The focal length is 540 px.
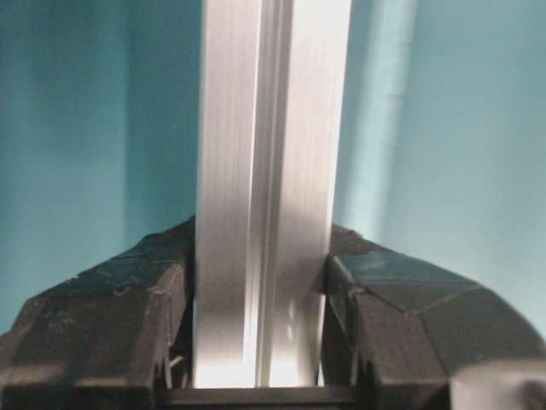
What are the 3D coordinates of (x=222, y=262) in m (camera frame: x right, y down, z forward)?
(-0.009, 0.013, 0.117)

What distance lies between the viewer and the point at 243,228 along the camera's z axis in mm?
117

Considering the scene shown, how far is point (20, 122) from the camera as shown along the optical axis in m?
0.217

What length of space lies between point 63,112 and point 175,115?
45 millimetres

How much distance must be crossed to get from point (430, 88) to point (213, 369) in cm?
14.9

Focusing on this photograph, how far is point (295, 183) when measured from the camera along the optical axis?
0.377 ft

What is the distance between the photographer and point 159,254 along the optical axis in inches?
4.36

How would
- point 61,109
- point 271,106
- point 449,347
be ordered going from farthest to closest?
point 61,109 > point 271,106 > point 449,347

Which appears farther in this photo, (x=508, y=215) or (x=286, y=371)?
(x=508, y=215)

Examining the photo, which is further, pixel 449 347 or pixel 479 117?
pixel 479 117

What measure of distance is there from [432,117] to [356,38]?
0.148 ft

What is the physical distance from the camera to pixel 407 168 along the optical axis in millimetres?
226

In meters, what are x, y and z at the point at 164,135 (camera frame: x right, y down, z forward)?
(-0.039, -0.026, 0.216)

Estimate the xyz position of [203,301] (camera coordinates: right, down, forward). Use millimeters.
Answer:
(-13, 22, 118)

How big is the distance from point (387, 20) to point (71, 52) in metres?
0.123

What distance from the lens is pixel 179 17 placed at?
20.7 centimetres

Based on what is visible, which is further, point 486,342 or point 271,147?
point 271,147

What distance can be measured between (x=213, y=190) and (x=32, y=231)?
0.142m

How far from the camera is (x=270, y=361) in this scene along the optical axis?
0.404 feet

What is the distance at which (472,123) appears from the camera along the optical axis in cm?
22.1

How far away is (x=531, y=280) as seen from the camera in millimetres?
234

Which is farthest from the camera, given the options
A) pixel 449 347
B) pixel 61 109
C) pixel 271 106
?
pixel 61 109
